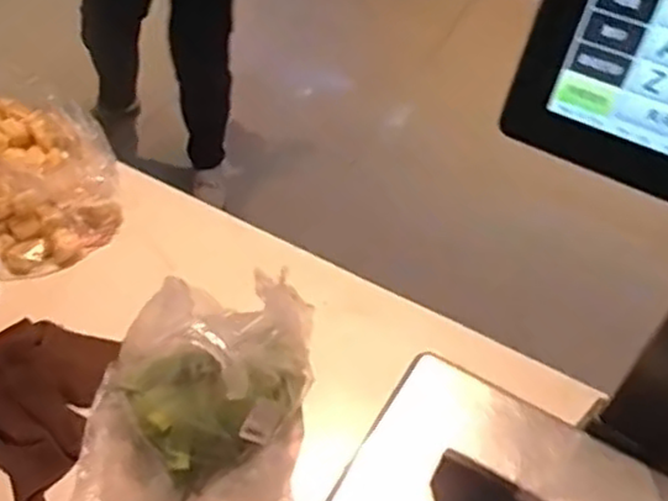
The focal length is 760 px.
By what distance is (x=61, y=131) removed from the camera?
0.904m

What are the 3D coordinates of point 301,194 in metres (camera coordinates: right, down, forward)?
(-0.092, -0.159, 2.158)

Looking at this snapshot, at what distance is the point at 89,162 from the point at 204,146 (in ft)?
4.001

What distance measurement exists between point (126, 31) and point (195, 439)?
59.35 inches

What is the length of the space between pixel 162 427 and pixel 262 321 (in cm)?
18.7

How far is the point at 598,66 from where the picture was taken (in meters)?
0.405

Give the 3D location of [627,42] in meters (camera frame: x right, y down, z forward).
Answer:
(0.148, -0.105, 0.395)

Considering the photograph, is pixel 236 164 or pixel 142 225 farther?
pixel 236 164

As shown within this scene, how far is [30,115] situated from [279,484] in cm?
56.2

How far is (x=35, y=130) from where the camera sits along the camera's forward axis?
90.9 cm

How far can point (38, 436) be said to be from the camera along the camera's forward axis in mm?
680

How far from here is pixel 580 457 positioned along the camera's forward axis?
54.5 centimetres

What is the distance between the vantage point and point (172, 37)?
1.889 meters

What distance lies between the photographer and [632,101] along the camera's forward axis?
1.325 ft

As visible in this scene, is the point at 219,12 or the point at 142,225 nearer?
the point at 142,225

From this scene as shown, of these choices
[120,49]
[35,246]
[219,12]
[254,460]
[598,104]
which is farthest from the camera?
[120,49]

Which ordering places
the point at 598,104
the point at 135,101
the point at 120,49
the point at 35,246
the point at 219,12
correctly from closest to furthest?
the point at 598,104, the point at 35,246, the point at 219,12, the point at 120,49, the point at 135,101

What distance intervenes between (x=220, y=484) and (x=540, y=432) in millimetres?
279

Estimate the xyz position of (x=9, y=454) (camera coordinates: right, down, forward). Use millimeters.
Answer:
(-294, 185, 675)

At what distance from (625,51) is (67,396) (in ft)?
1.822

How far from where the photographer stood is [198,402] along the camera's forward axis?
2.173ft

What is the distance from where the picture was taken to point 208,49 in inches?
72.68

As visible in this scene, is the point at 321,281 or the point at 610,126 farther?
the point at 321,281
